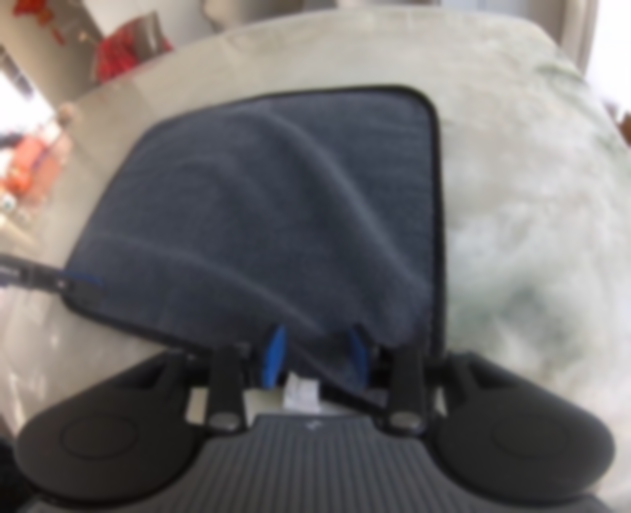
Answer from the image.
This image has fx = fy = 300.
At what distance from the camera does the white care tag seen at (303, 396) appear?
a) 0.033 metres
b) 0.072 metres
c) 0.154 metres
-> c
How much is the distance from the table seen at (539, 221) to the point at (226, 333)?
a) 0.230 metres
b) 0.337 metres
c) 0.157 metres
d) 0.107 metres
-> a
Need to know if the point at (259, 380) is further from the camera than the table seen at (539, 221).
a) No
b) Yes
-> a
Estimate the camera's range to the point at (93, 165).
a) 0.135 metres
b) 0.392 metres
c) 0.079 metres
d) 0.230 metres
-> b
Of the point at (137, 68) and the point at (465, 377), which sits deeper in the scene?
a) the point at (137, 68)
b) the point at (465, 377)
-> a
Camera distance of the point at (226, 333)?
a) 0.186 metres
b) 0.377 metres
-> a
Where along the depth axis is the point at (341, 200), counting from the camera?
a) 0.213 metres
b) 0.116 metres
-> a
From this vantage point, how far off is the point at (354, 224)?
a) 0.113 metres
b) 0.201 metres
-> b
